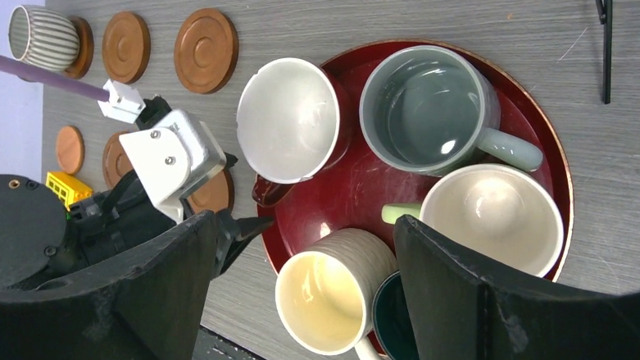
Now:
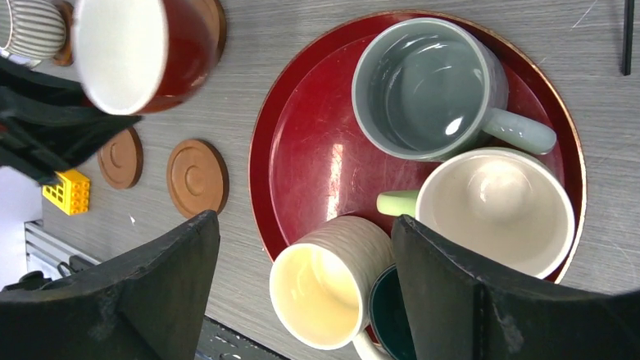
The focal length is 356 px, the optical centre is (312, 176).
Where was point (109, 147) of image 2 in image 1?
[115, 157]
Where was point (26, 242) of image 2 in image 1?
hidden
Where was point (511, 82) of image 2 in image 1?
[504, 106]
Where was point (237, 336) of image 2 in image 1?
[235, 348]
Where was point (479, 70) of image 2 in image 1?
[475, 94]
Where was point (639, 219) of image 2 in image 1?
[621, 234]
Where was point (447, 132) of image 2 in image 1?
[445, 148]
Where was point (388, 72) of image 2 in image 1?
[391, 93]
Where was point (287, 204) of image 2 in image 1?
[291, 216]
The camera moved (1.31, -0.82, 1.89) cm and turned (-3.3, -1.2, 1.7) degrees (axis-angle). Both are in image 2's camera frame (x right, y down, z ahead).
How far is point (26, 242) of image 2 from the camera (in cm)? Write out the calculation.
Same point in image 1: hidden, so can't triangulate
Depth ≈ 79.9 cm
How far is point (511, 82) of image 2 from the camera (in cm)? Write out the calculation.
Same point in image 1: (504, 106)
Lens distortion: small
With the camera's turn undone = (504, 106) rotated by (3.3, 1.2, -1.7) degrees = (514, 78)
Shift in y = 78 - 82 = -4 px, too small to triangulate
Depth ≈ 27.3 cm
